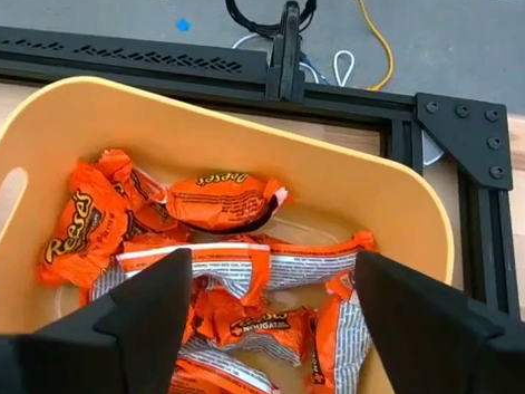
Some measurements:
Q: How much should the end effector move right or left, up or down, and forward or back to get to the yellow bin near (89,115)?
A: 89 millimetres to the left / 30 millimetres up / 91 millimetres forward
